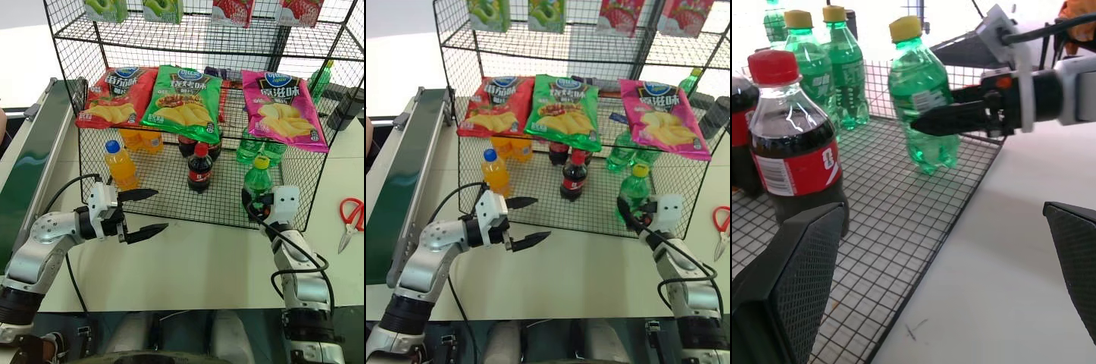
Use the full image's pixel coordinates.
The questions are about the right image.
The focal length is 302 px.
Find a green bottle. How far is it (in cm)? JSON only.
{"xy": [923, 95], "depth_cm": 28.9}
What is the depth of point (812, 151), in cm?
21.4
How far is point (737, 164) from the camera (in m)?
0.298
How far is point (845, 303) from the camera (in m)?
0.223
